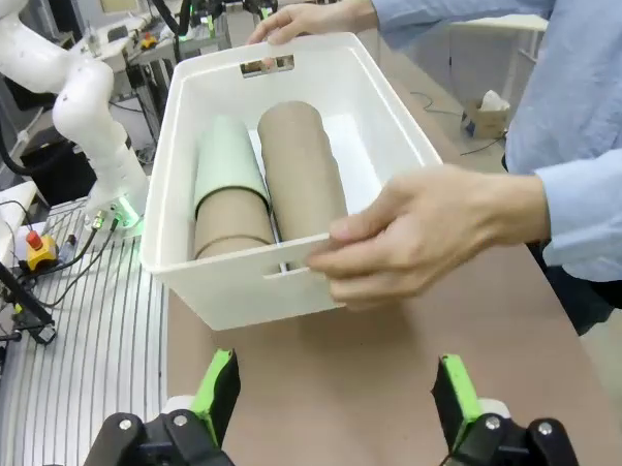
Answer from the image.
the depth at the basket at (240, 286)?
a: 179 millimetres b: 303 millimetres
b
Depth of the spot at (174, 45) from the viewer?
a: 1020 millimetres b: 288 millimetres c: 1919 millimetres d: 542 millimetres
c
is the spot at (0, 283) closer than 300 millimetres to the camera
a: Yes b: No
b
Tell me the distance from the viewpoint to the spot at (576, 285).
a: 2267 millimetres b: 1128 millimetres c: 561 millimetres
c
